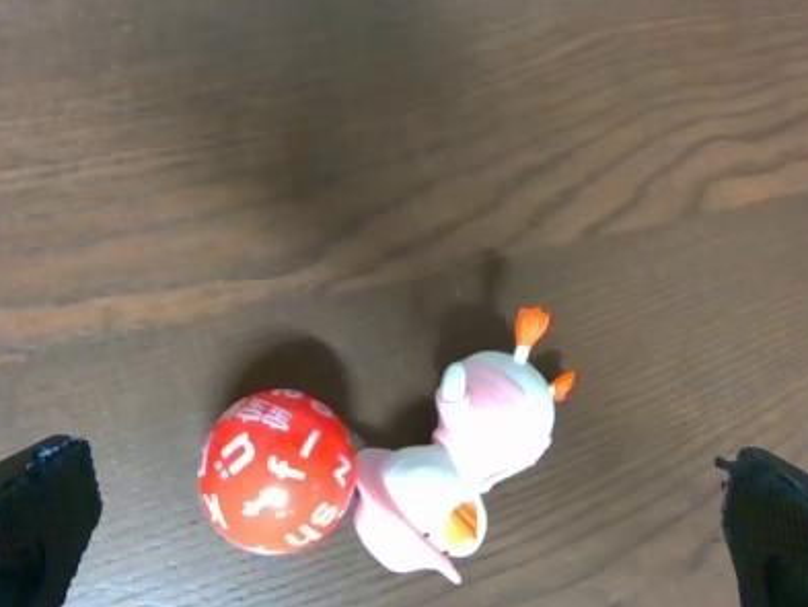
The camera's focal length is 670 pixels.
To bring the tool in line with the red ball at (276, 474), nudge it left.
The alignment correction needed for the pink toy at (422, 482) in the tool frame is 0.8 centimeters to the right and 13.0 centimeters down.
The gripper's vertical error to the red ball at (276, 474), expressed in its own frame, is 10.6 centimeters down.
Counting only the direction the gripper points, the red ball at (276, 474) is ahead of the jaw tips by 11.8 centimeters.
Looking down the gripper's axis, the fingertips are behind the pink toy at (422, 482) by 14.0 centimeters.
